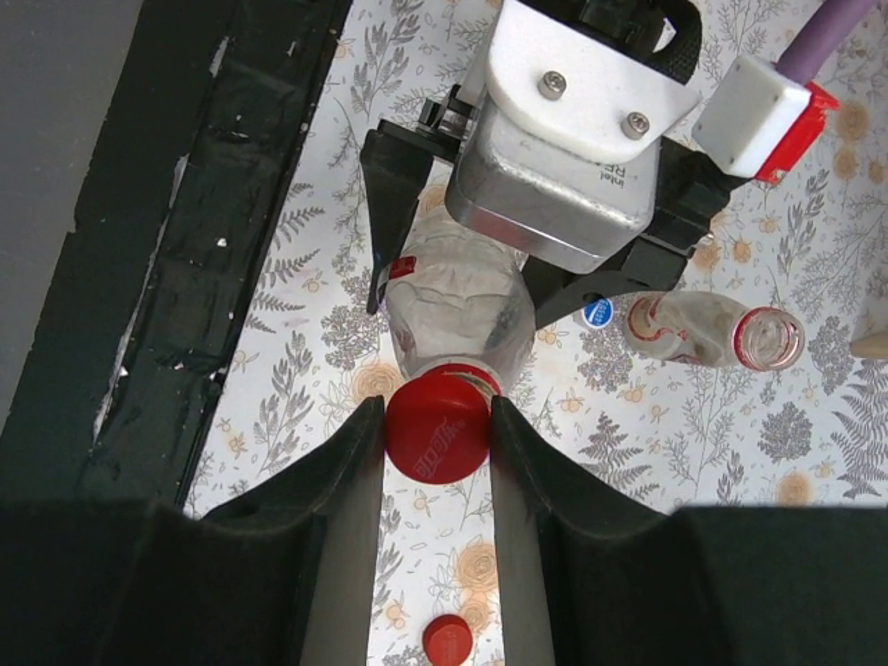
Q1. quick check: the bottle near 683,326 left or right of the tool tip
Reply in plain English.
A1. Right for the bottle near 683,326.

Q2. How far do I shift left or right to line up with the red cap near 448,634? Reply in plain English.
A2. 0.005 m to the right, roughly.

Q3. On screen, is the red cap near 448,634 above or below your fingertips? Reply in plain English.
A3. The red cap near 448,634 appears below the fingertips in the photo.

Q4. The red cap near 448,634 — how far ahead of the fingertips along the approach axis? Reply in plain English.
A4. It's 0.016 m.

